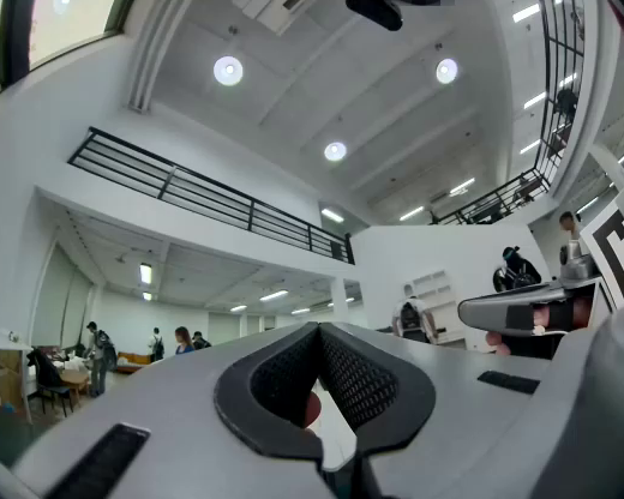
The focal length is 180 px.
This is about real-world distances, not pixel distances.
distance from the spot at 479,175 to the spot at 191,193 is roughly 33.3 feet
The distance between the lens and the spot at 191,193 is 7.7 feet.
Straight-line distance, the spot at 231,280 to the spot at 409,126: 21.4 feet.
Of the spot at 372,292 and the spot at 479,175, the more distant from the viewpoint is the spot at 479,175.
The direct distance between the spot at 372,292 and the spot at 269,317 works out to 15.4 feet.
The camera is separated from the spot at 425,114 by 13.1 feet.
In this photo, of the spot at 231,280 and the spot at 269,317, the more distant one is the spot at 269,317.
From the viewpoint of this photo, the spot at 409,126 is 14.3 feet away.
